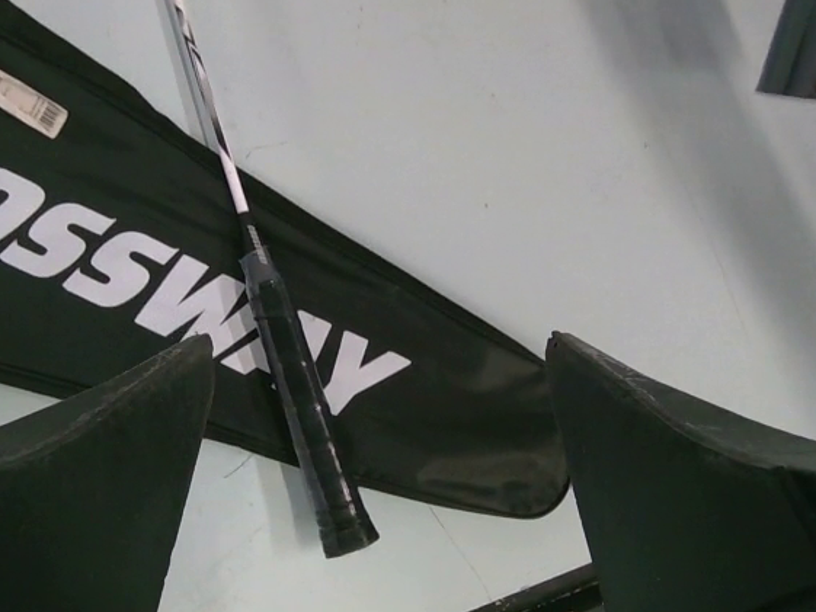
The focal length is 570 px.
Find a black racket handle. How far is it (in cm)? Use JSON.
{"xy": [346, 529], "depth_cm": 29.9}
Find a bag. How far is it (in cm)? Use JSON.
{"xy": [79, 246], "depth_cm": 34.0}
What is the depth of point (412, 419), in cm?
34.3
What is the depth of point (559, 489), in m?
0.34
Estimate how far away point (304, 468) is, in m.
0.32
